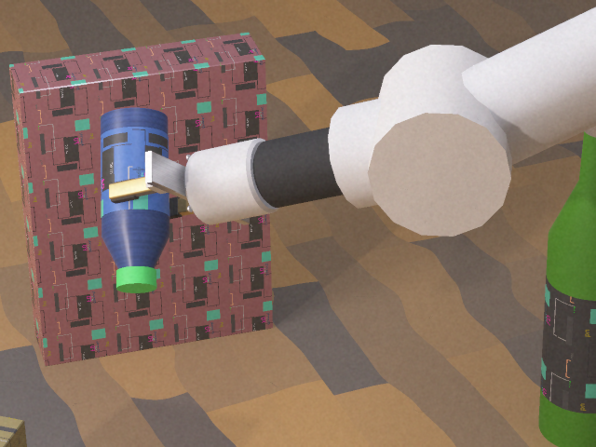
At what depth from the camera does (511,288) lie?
77.39 inches

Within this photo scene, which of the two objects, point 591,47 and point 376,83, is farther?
point 376,83

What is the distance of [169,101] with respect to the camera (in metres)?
1.770

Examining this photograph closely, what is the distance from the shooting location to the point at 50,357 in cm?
186.3

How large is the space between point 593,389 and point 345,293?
0.327 m

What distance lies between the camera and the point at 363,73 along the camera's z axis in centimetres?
236.1

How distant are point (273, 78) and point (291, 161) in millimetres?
874

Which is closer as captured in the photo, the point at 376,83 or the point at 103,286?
the point at 103,286

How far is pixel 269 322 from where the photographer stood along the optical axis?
190.9cm

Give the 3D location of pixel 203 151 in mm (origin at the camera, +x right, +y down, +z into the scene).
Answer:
(-69, -53, 1538)

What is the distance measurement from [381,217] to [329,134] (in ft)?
2.056

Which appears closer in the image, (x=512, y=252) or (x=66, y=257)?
(x=66, y=257)

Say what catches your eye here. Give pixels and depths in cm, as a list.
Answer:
- box (66, 205): 179.2 cm

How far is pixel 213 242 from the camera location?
6.071ft

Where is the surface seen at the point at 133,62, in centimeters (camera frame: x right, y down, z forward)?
(-13.9, -13.6, 177.2)

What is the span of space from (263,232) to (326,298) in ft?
0.421

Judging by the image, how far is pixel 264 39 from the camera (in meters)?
2.440

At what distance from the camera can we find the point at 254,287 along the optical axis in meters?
1.886
